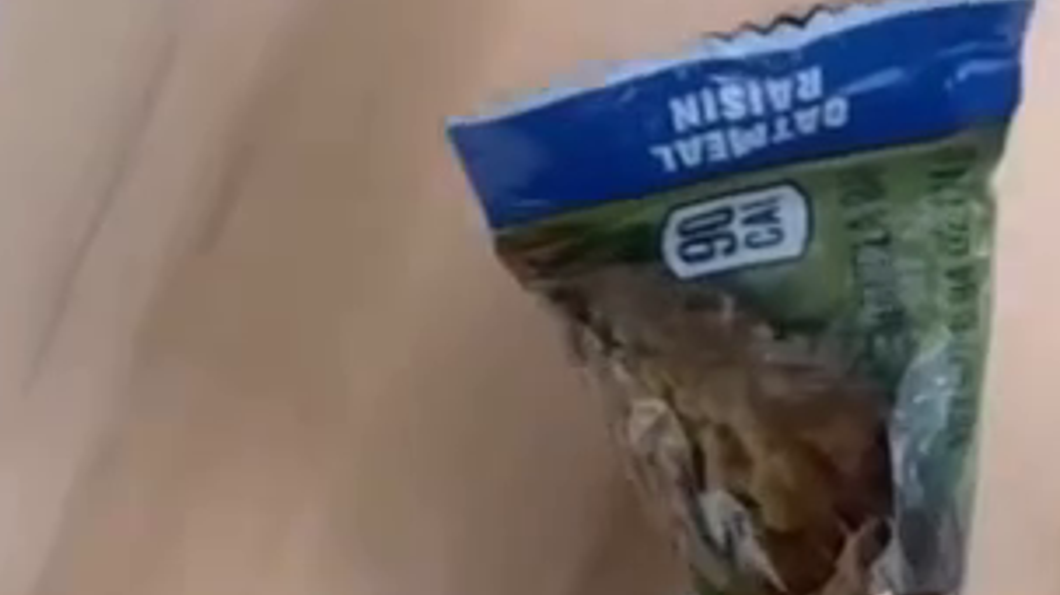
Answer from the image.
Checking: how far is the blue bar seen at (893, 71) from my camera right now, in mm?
The camera is 77 millimeters from the blue bar seen at (893, 71).
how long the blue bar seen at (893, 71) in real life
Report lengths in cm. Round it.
Roughly 4 centimeters at its longest.
